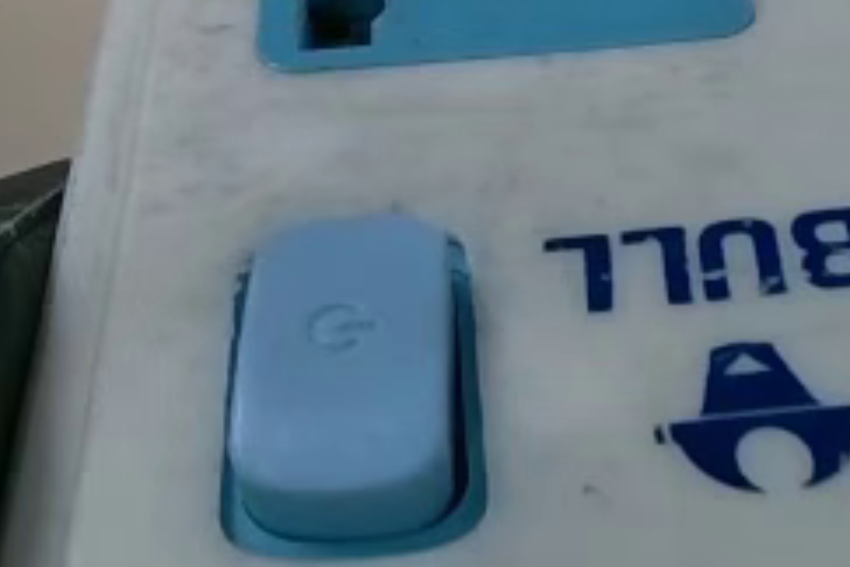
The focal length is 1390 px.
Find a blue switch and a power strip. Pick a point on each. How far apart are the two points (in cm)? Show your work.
Blue switch: at (344, 351), depth ≈ 6.6 cm
Power strip: at (533, 166), depth ≈ 7.8 cm
Difference in the image plane ≈ 1.3 cm
Depth difference = 7.8 − 6.6 = 1.2 cm
Straight-line distance = √(difference in the image plane² + depth difference²) = √(1.3² + 1.2²) = 1.8 cm
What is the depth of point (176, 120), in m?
0.08
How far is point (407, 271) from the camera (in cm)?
6.9
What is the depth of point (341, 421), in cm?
6.4
